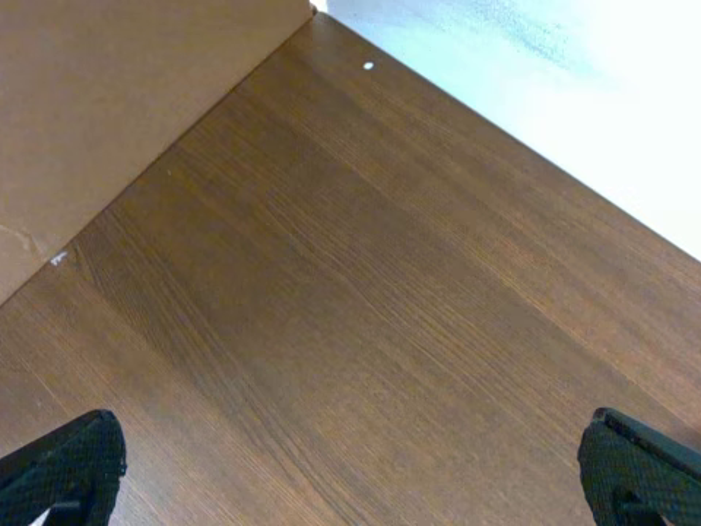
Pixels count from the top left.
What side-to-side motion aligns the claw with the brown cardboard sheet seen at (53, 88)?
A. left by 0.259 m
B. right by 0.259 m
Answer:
A
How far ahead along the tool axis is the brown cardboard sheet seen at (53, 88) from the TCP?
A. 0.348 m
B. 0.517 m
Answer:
A
